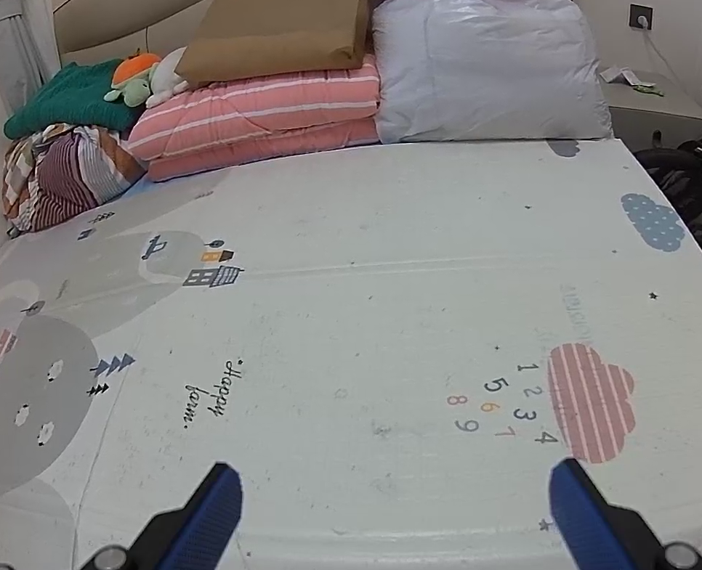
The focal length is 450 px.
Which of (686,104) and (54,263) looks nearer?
(54,263)

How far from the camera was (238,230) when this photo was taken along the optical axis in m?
0.795

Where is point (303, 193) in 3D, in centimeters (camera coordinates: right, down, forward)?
(-9.2, -17.7, 84.4)

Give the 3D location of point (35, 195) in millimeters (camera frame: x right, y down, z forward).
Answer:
(-913, -292, 1038)

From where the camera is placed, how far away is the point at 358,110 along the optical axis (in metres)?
0.884

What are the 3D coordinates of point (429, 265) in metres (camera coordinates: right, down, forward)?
(0.112, -0.029, 0.640)

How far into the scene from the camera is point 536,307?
21.66 inches

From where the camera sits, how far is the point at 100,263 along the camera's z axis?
844 mm

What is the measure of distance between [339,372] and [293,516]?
0.611 feet

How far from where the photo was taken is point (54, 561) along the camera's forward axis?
0.392 meters

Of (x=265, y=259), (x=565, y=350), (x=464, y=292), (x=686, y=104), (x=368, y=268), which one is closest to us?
(x=565, y=350)

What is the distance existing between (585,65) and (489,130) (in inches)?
10.35

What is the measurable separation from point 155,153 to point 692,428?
3.784ft

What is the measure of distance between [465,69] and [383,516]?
0.788 m

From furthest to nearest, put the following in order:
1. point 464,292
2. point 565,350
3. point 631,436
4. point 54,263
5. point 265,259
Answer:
point 54,263
point 265,259
point 464,292
point 565,350
point 631,436

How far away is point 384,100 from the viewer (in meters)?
0.871

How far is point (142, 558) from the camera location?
76mm

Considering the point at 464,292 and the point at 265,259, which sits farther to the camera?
the point at 265,259

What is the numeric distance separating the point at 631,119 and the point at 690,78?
0.534m

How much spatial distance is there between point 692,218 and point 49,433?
172.8 centimetres

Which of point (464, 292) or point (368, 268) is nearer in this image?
point (464, 292)

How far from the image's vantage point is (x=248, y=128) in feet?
3.031

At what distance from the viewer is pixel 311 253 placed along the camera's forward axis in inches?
27.72
